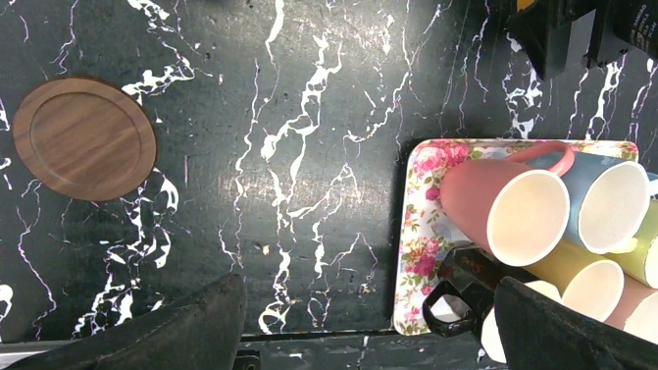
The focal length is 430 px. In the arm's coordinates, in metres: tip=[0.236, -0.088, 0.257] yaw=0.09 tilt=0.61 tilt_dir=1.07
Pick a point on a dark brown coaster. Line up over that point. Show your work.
Dark brown coaster: at (84, 132)
Where the gripper would land: (268, 152)
Error right in the picture ≈ -0.129 m
Error up in the picture ≈ 0.024 m
Picture right, in the arm's axes = (cos(yaw), sin(yaw)) = (cos(0.09), sin(0.09)) = (0.996, 0.090)
Picture up, in the arm's axes = (-sin(yaw), cos(yaw)) = (-0.090, 0.996)
Move = error right × picture right + error up × picture up = -0.129 × (0.996, 0.090) + 0.024 × (-0.090, 0.996) = (-0.131, 0.012) m
Target = tip + move = (0.236, -0.088) + (-0.131, 0.012) = (0.105, -0.076) m
Length of the move = √((-0.131)² + 0.012²) = 0.132 m
Lined up to begin with (within 0.02 m)? 0.132 ≥ 0.02, so no
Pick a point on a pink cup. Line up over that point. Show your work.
Pink cup: at (506, 203)
Where the gripper would land: (268, 152)
Error right in the picture ≈ 0.169 m
Error up in the picture ≈ -0.034 m
Picture right, in the arm's axes = (cos(yaw), sin(yaw)) = (cos(0.09), sin(0.09)) = (0.996, 0.090)
Picture up, in the arm's axes = (-sin(yaw), cos(yaw)) = (-0.090, 0.996)
Move = error right × picture right + error up × picture up = 0.169 × (0.996, 0.090) + (-0.034) × (-0.090, 0.996) = (0.171, -0.019) m
Target = tip + move = (0.236, -0.088) + (0.171, -0.019) = (0.407, -0.107) m
Length of the move = √(0.171² + (-0.019)²) = 0.172 m
Lined up to begin with (within 0.02 m)? 0.172 ≥ 0.02, so no
